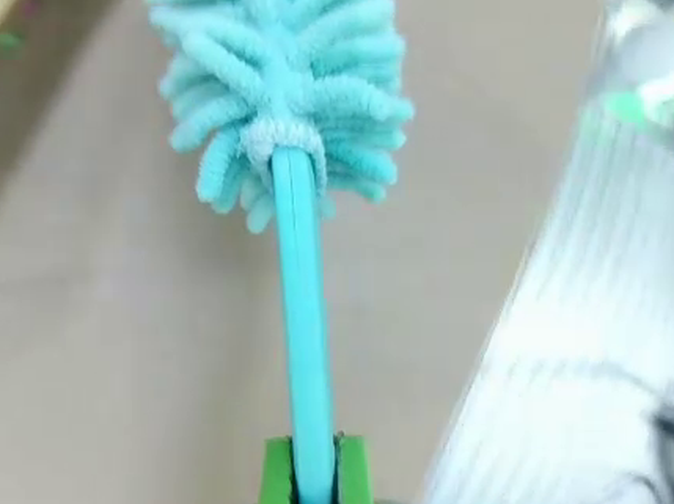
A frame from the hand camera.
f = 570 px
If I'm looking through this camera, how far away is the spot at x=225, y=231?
roughly 42.5 centimetres
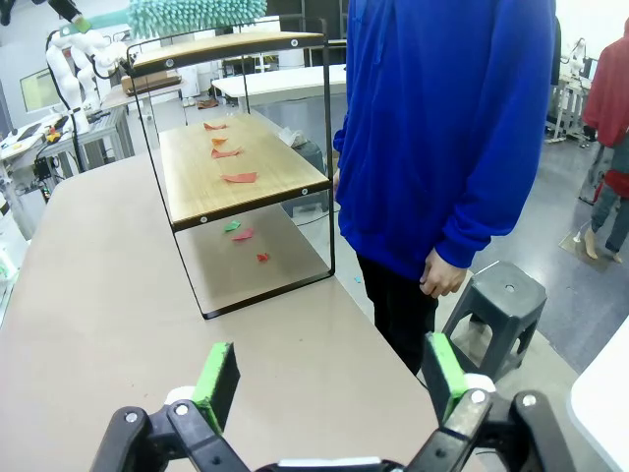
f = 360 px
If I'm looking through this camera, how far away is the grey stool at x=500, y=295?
roughly 107.5 centimetres
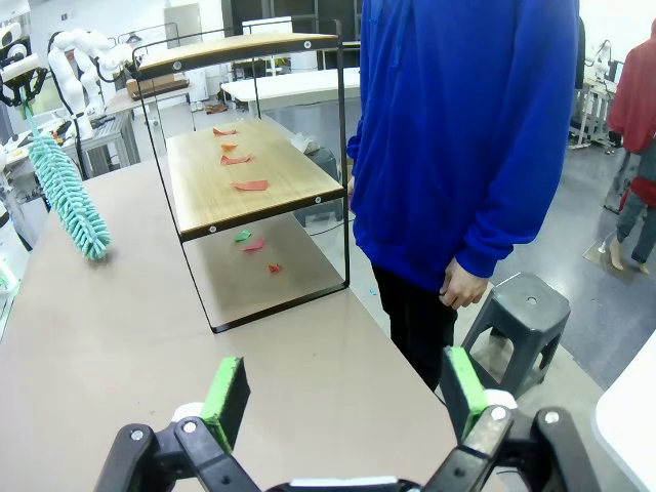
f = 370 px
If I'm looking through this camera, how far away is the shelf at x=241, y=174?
roughly 50.0 centimetres
